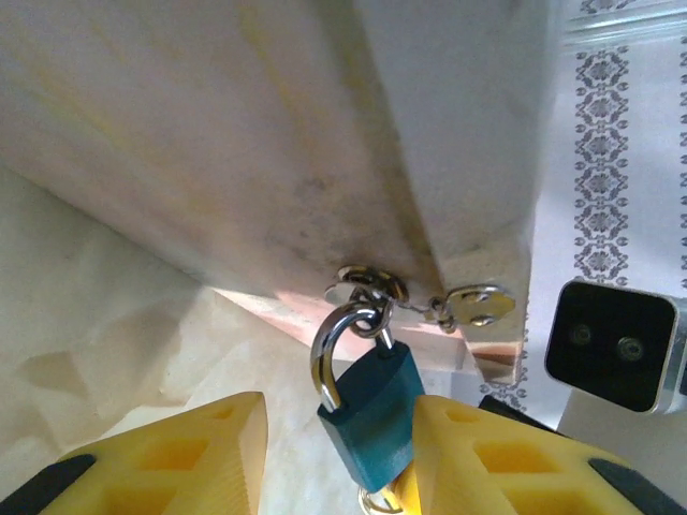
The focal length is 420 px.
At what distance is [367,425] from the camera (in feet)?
0.298

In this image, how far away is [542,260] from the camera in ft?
2.168

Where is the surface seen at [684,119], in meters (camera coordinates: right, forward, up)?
(0.505, 0.607, 0.205)

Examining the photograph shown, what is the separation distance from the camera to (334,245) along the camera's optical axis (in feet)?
0.258

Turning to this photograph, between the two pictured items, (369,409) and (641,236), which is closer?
(369,409)

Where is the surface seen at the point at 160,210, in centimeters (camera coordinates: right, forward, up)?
(-3.4, 8.1, 1.0)

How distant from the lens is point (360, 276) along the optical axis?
0.287 ft

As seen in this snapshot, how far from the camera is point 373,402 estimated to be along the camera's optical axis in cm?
9.0

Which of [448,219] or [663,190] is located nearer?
[448,219]

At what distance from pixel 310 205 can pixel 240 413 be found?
0.042 meters

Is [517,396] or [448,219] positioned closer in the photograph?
[448,219]

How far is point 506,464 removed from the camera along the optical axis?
0.072 m

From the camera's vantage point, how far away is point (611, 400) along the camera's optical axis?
0.491 ft

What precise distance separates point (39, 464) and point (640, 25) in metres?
0.845

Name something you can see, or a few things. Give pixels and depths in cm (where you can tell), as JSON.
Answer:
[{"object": "padlock", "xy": [370, 412], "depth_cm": 9.1}, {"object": "small metal ring", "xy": [364, 333]}]

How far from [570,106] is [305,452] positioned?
2.301 ft

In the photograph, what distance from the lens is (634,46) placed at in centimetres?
64.0
